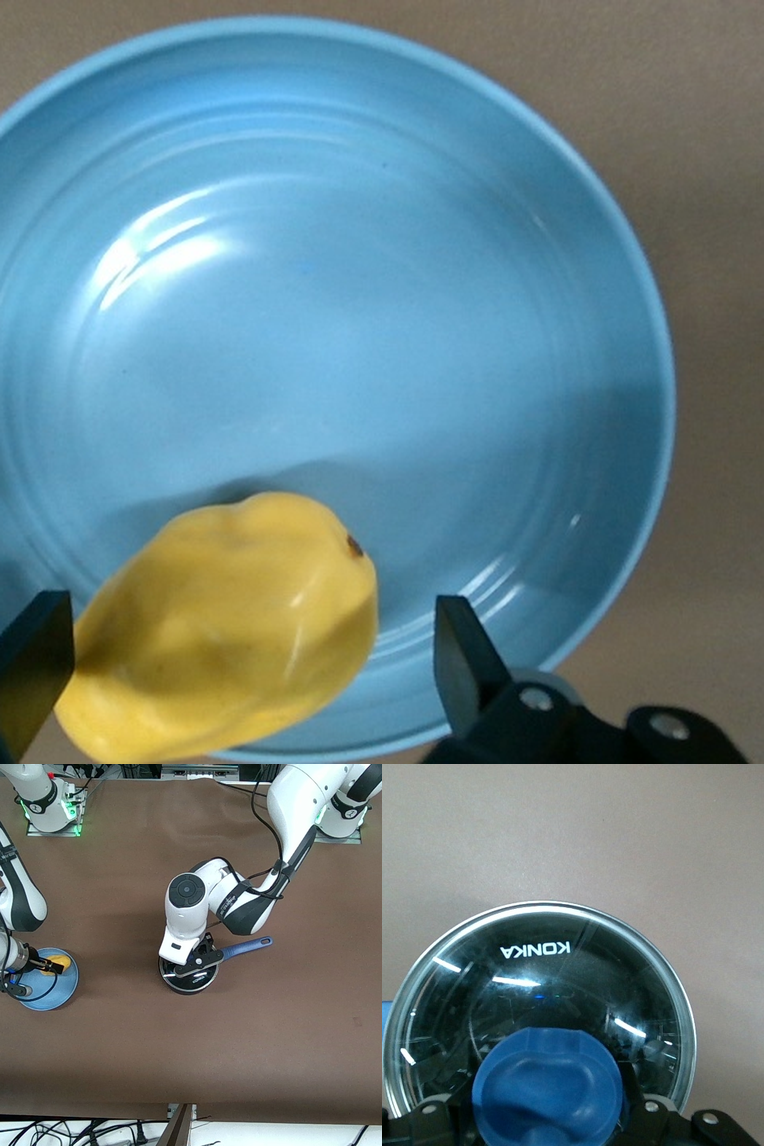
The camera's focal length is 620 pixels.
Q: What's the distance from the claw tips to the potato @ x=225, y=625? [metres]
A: 0.032m
